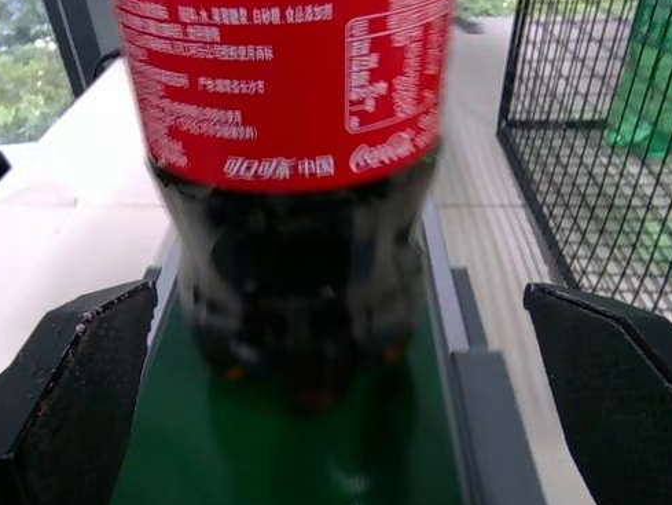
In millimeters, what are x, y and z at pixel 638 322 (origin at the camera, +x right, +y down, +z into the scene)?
(40, 9, 75)

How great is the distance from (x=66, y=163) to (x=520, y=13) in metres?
0.321

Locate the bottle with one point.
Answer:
(290,134)

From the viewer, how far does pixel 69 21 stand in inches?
29.95

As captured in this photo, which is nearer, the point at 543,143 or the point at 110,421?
the point at 110,421

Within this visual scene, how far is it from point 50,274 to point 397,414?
0.227 m

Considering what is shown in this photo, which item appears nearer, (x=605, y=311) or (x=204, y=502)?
(x=605, y=311)

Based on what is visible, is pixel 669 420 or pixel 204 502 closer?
pixel 669 420

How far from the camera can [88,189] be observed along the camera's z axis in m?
0.348

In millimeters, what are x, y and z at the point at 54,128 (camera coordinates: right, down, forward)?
(-242, -107, 448)

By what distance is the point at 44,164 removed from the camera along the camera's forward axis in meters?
0.387

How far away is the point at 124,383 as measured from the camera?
0.082m

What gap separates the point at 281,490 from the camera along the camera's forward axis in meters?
0.118

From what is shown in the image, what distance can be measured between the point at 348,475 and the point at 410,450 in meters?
0.016

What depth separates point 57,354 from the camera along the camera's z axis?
2.51 inches

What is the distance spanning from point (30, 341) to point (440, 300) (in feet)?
0.385

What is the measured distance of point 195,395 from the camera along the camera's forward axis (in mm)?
134

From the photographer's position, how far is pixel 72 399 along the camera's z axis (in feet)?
0.208
